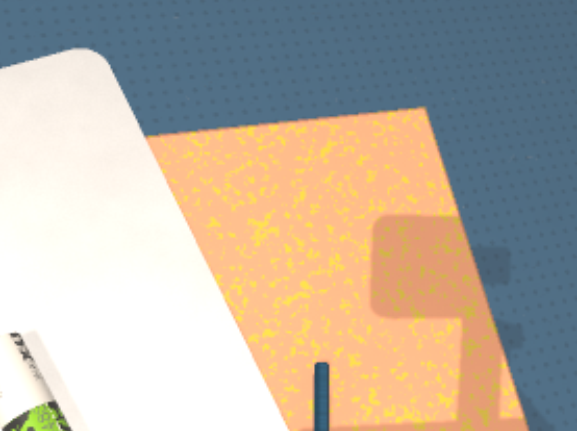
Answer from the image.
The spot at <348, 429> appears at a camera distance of thirty-two centimetres.
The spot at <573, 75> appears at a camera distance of one hundred fifty-four centimetres.
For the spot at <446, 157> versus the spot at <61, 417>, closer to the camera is the spot at <61, 417>.
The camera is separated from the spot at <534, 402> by one hundred twenty-eight centimetres.
